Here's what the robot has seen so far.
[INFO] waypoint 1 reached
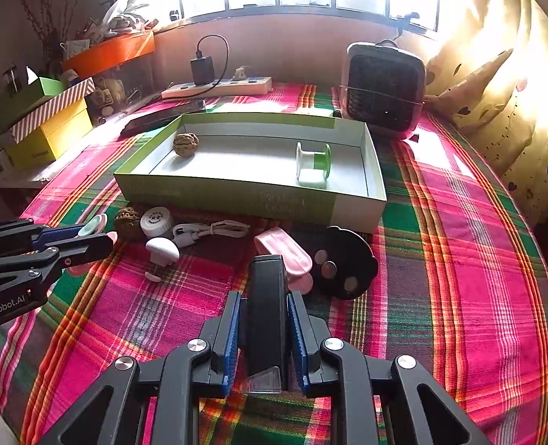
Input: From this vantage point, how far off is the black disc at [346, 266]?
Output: 5.5 inches
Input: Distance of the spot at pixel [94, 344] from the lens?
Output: 4.6 inches
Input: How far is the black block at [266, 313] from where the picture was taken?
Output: 4.1 inches
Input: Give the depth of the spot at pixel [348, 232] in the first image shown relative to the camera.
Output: 5.6 inches
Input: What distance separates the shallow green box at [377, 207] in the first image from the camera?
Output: 6.4 inches
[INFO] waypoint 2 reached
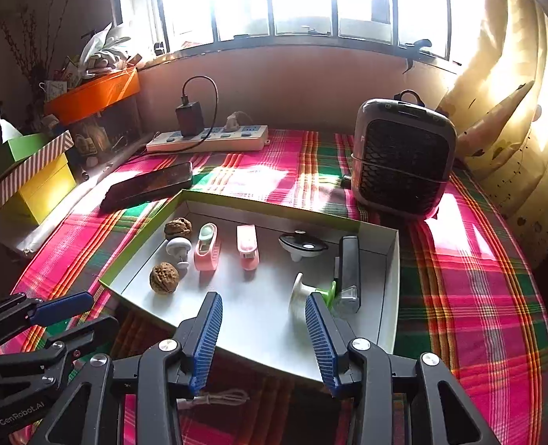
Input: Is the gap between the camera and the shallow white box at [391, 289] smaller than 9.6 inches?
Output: Yep
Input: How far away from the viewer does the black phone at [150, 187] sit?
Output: 13.2 inches
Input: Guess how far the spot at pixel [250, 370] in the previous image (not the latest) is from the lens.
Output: 3.5 inches
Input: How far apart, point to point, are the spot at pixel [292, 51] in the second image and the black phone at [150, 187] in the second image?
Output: 16.3 inches
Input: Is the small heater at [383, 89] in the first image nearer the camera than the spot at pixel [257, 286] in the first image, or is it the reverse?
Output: The spot at pixel [257, 286] in the first image
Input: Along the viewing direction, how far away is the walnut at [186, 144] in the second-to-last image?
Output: 10.1 inches
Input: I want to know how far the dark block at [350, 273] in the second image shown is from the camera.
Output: 7.2 inches
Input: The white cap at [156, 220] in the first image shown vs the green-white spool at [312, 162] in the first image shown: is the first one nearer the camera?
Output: Yep
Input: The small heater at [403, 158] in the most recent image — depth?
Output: 8.8 inches
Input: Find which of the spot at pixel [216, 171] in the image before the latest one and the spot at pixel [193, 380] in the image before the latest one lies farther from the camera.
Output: The spot at pixel [216, 171] in the image before the latest one
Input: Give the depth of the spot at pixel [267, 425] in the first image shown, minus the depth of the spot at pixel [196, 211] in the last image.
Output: -7.6 inches
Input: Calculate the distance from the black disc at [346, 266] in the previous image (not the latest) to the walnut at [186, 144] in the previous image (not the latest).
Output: 8.6 inches
